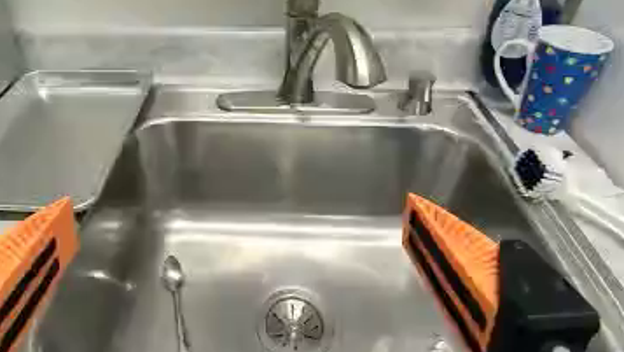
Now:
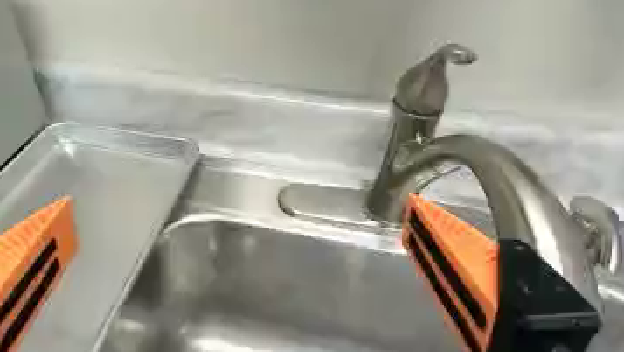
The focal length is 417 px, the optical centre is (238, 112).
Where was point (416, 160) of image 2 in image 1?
[303, 47]
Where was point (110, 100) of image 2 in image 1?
[74, 49]
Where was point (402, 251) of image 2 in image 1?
[306, 121]
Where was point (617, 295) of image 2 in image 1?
[434, 126]
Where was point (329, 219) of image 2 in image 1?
[256, 109]
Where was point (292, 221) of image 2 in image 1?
[229, 114]
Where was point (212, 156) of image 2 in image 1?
[161, 84]
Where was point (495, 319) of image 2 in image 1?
on the gripper
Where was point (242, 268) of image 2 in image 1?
[195, 158]
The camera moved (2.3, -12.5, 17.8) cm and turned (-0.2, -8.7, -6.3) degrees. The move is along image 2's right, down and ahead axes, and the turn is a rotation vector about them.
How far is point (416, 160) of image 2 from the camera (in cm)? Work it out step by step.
Same point in image 1: (303, 47)
Lens distortion: small
With the camera's turn undone = (303, 47) rotated by (0.2, 8.7, 6.3) degrees = (377, 54)
Disparity in y = 54 - 160 = -106 px
Pixels from centre = 54 - 112 = -58 px
Depth = (focal length · move down - pixels from centre · move ahead) / disparity = (417 · (-12.5) - (-58) · 17.8) / (-106) = (-5212.5 - (-1032.4)) / (-106) = -4180.1 / (-106) = 39.4 cm
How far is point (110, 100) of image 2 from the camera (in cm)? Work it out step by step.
Same point in image 1: (74, 49)
Lens distortion: small
With the camera's turn undone = (74, 49) rotated by (0.2, 8.7, 6.3) degrees = (151, 37)
Disparity in y = 37 - 100 = -63 px
Pixels from centre = 37 - 112 = -75 px
Depth = (focal length · move down - pixels from centre · move ahead) / disparity = (417 · (-12.5) - (-75) · 17.8) / (-63) = (-5212.5 - (-1335)) / (-63) = -3877.5 / (-63) = 61.5 cm
